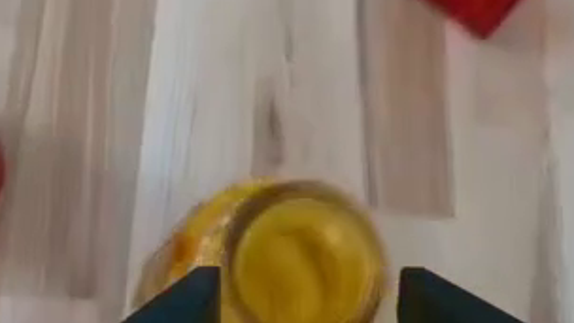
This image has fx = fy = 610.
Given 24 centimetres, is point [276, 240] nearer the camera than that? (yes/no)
yes

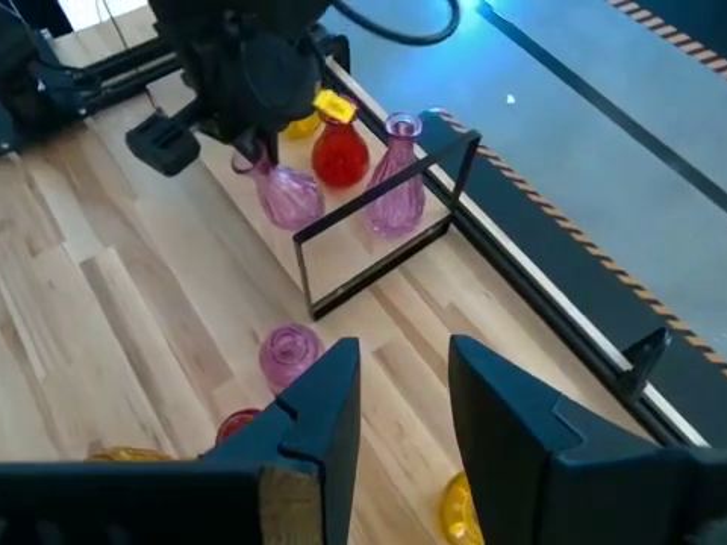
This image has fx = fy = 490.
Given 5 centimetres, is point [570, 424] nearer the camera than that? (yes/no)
no

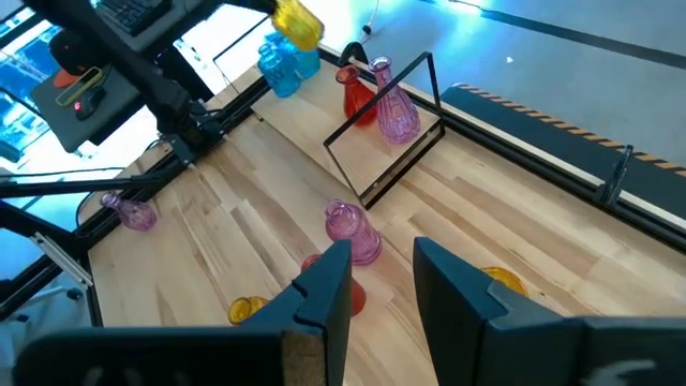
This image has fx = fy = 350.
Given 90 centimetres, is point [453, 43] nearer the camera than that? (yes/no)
no

